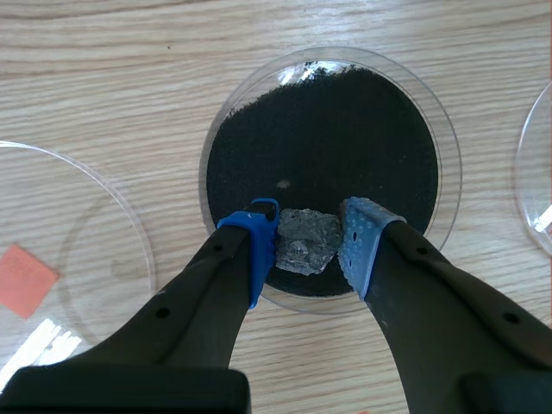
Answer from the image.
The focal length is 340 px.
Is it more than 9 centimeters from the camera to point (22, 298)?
Yes.
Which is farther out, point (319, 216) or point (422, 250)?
Point (319, 216).
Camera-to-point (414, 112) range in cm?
Approx. 12.7 centimeters.
